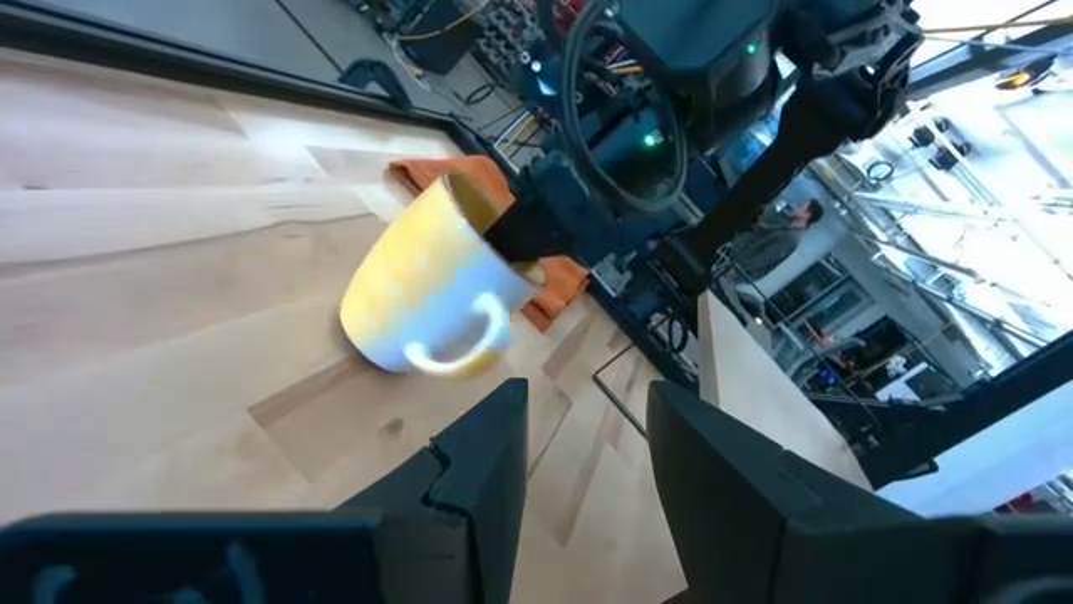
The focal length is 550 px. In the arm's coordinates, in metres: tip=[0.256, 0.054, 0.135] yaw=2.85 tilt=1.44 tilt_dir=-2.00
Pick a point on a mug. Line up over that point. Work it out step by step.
Mug: at (433, 294)
Going straight down, the gripper lands: below the picture
Offset right in the picture ~ -0.001 m
Offset up in the picture ~ 0.167 m
Picture right, in the arm's axes = (cos(yaw), sin(yaw)) = (cos(2.85), sin(2.85)) = (-0.958, 0.287)
Picture up, in the arm's axes = (-sin(yaw), cos(yaw)) = (-0.287, -0.958)
Move = offset right * picture right + offset up * picture up = -0.001 * (-0.958, 0.287) + 0.167 * (-0.287, -0.958) = (-0.047, -0.160) m
Goal = tip + move = (0.256, 0.054) + (-0.047, -0.160) = (0.209, -0.106) m
Distance to move = sqrt((-0.047)**2 + (-0.160)**2) = 0.167 m
Lined up to begin with (within 0.02 m)? 0.167 >= 0.02, so no
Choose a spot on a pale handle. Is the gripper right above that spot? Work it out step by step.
Pale handle: at (478, 359)
Going straight down, the gripper lands: below the picture
Offset right in the picture ~ 0.042 m
Offset up in the picture ~ 0.163 m
Picture right, in the arm's axes = (cos(yaw), sin(yaw)) = (cos(2.85), sin(2.85)) = (-0.958, 0.287)
Picture up, in the arm's axes = (-sin(yaw), cos(yaw)) = (-0.287, -0.958)
Move = offset right * picture right + offset up * picture up = 0.042 * (-0.958, 0.287) + 0.163 * (-0.287, -0.958) = (-0.087, -0.144) m
Goal = tip + move = (0.256, 0.054) + (-0.087, -0.144) = (0.169, -0.090) m
Distance to move = sqrt((-0.087)**2 + (-0.144)**2) = 0.168 m
Lined up (within 0.02 m)? 0.168 >= 0.02, so no
